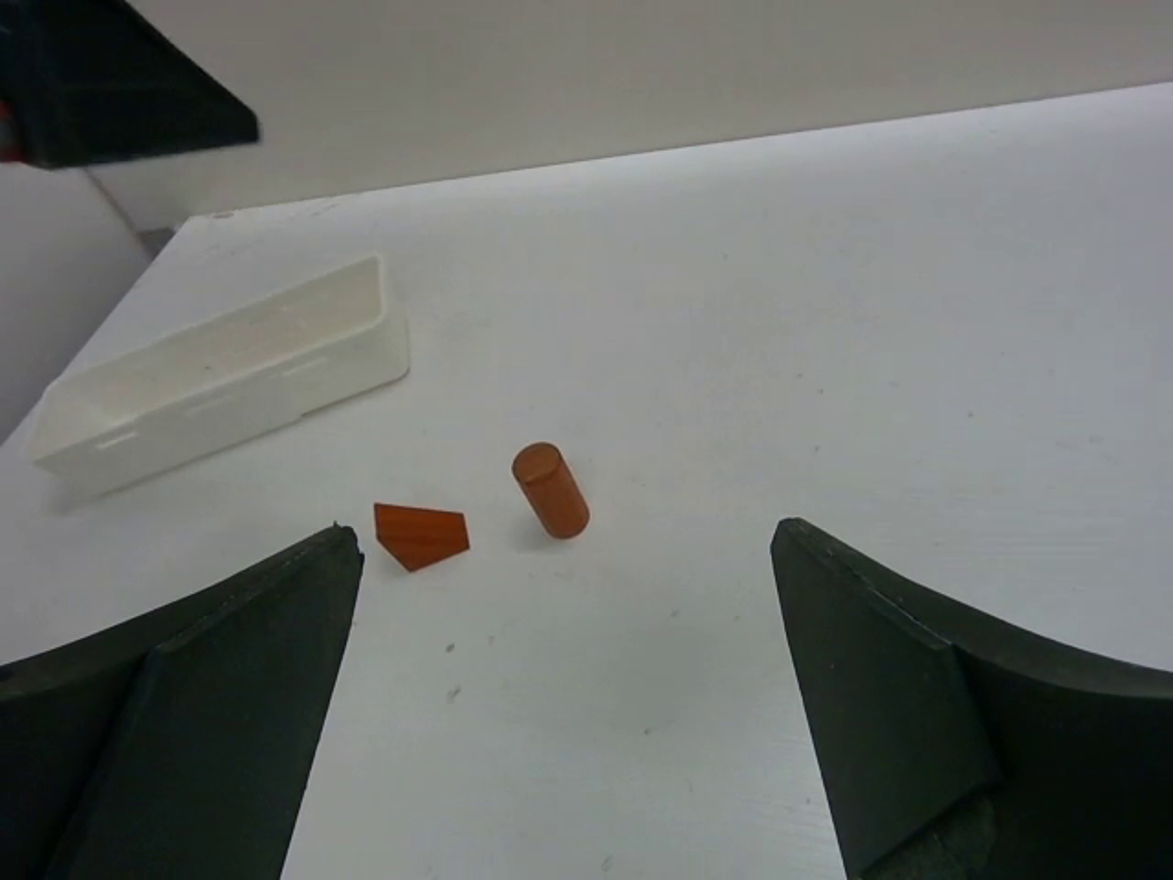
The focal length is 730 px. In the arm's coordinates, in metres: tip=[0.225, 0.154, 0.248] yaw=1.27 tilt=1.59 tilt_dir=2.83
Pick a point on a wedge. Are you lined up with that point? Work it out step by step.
Wedge: at (422, 536)
Where the gripper would land, going straight down: (727, 821)
Gap right in the image ≈ -0.158 m
Gap up in the image ≈ 0.164 m
Image right, in the arm's axes = (cos(yaw), sin(yaw)) = (cos(1.27), sin(1.27)) = (0.296, 0.955)
Image up, in the arm's axes = (-sin(yaw), cos(yaw)) = (-0.955, 0.296)
Move = gap right × image right + gap up × image up = -0.158 × (0.296, 0.955) + 0.164 × (-0.955, 0.296) = (-0.203, -0.102) m
Target = tip + move = (0.225, 0.154) + (-0.203, -0.102) = (0.022, 0.052) m
Length of the move = √((-0.203)² + (-0.102)²) = 0.227 m
Lined up (within 0.02 m)? 0.227 ≥ 0.02, so no
